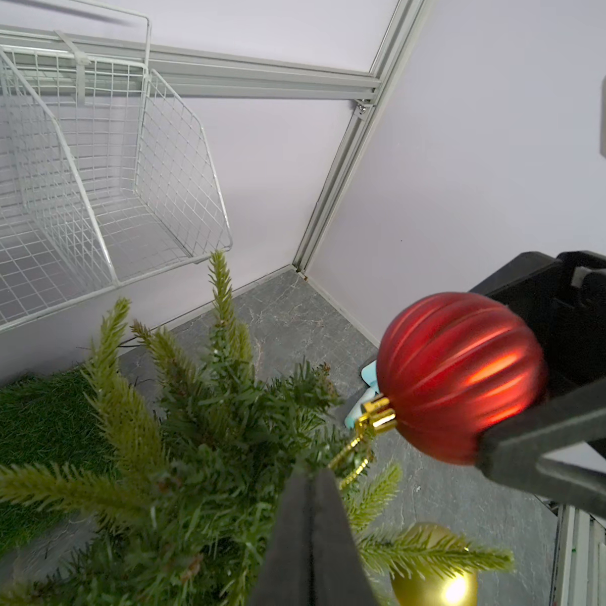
Which way should the gripper drift, left or right, to steer clear of the red ornament at <461, 371>? Answer in JSON.
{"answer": "left"}
Would the camera flash's light be weaker by the time it reached the matte gold ornament at <427, 586> than at the red ornament at <461, 371>? Answer in JSON.
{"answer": "yes"}
A robot ignoring depth compares the image sizes of the matte gold ornament at <427, 586> and the red ornament at <461, 371>. Would it underestimate or overestimate the true size of the red ornament at <461, 371> relative to the matte gold ornament at <427, 586>? Answer in JSON.
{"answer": "overestimate"}
